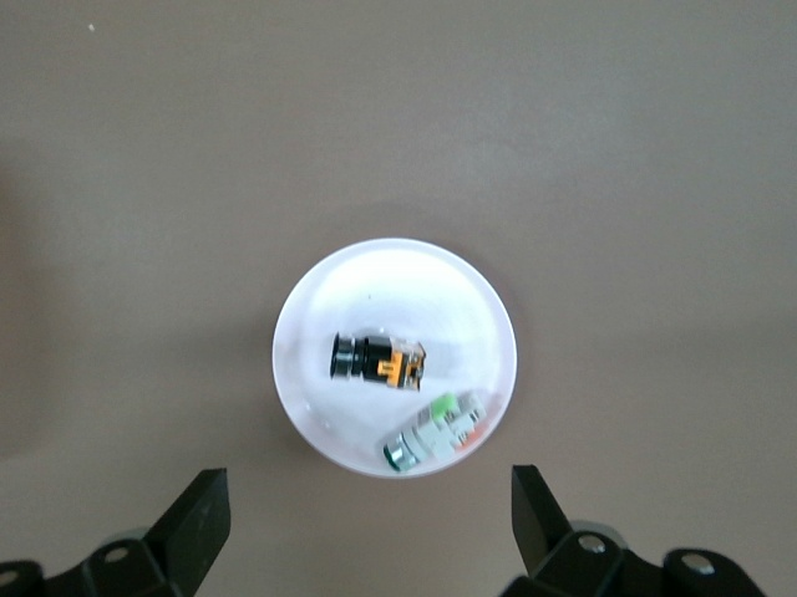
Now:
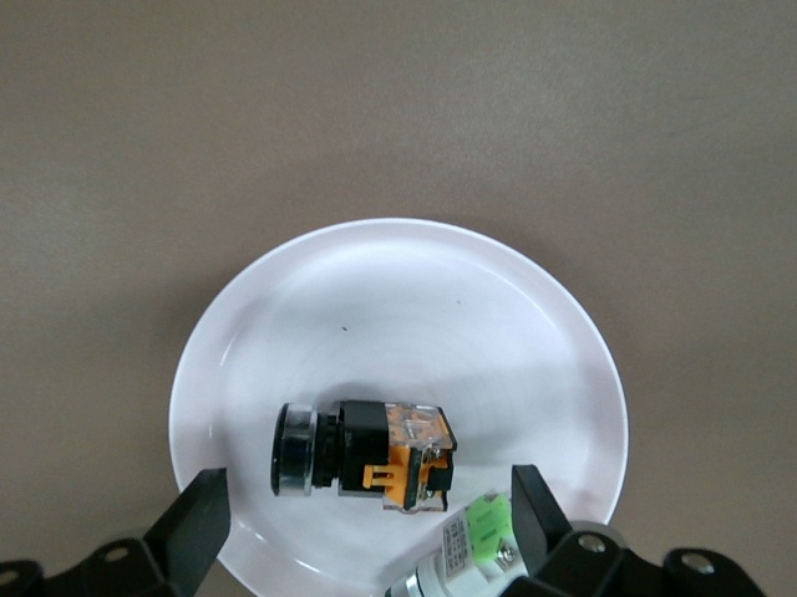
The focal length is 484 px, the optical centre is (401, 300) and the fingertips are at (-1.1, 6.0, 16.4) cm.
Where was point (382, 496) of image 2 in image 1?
[387, 381]
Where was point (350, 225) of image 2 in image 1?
[375, 242]
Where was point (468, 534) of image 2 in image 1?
[431, 411]
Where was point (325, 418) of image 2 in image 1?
[359, 341]
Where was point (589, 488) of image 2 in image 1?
[498, 390]
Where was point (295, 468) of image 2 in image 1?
[343, 363]
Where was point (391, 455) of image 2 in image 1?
[392, 358]
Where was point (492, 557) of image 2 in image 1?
[442, 416]
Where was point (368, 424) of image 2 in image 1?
[381, 344]
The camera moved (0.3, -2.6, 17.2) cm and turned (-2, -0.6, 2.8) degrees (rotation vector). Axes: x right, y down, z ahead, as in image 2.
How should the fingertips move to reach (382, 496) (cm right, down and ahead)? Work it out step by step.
In image 1: (387, 381)
Lens distortion: small
Without the rotation = (387, 381) rotated by (2, 0.6, -2.8) degrees = (396, 364)
Shift in y = 364 − 496 = -132 px
Pixels from centre = 364 − 300 = 64 px
Depth = (focal length × move down − pixels from centre × move ahead) ÷ shift = (484 × (-2.6) − 64 × 17.2) ÷ (-132) = (-1258.4 − 1100.8) ÷ (-132) = -2359.2 ÷ (-132) = 17.9 cm
Right of the camera = (x − centre x) × depth ÷ focal length = (382 − 401) × 17.9 ÷ 484 = -0.7 cm
Down from the camera = (y − centre y) × depth ÷ focal length = (496 − 300) × 17.9 ÷ 484 = 7.2 cm
Offset = (right, down, depth) − fingertips = (-0.7, 7.2, 17.9) − (-1.1, 6.0, 16.4) = (0.4, 1.2, 1.5) cm
Would closing now pinch that exact spot? maybe
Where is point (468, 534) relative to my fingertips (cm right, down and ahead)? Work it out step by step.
In image 1: (431, 411)
Lens distortion: small
Without the rotation = (431, 411) rotated by (2, 0.6, -2.8) degrees = (441, 392)
Shift in y = 392 − 534 = -142 px
Pixels from centre = 392 − 300 = 92 px
Depth = (focal length × move down − pixels from centre × move ahead) ÷ shift = (484 × (-2.6) − 92 × 17.2) ÷ (-142) = (-1258.4 − 1582.4) ÷ (-142) = -2840.8 ÷ (-142) = 20.0 cm
Right of the camera = (x − centre x) × depth ÷ focal length = (468 − 401) × 20.0 ÷ 484 = 2.8 cm
Down from the camera = (y − centre y) × depth ÷ focal length = (534 − 300) × 20.0 ÷ 484 = 9.7 cm
Offset = (right, down, depth) − fingertips = (2.8, 9.7, 20.0) − (-1.1, 6.0, 16.4) = (3.9, 3.7, 3.6) cm
Would closing now pinch that exact spot? no
